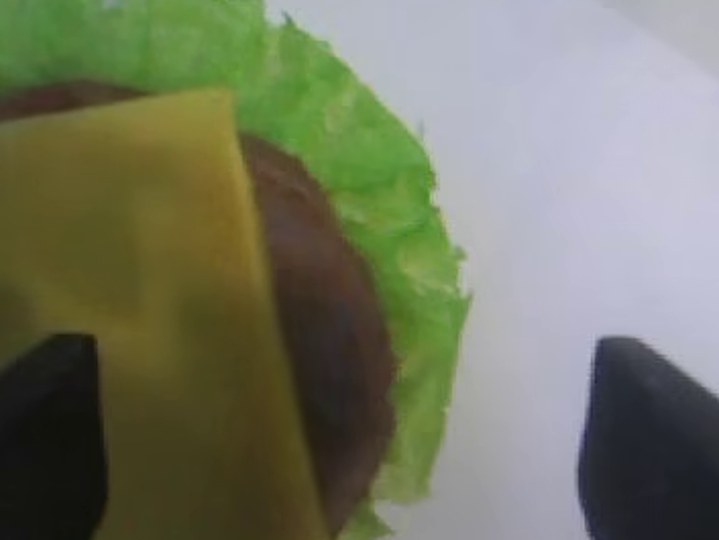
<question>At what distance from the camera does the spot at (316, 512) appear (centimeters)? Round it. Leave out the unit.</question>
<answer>15</answer>
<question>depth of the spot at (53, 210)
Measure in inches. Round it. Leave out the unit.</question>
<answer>5</answer>
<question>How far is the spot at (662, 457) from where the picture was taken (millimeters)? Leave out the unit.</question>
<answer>92</answer>
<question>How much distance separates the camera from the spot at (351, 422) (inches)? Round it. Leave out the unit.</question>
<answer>6</answer>
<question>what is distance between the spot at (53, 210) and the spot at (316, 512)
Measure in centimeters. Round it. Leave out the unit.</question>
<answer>6</answer>
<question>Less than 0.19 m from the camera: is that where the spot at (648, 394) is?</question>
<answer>yes</answer>
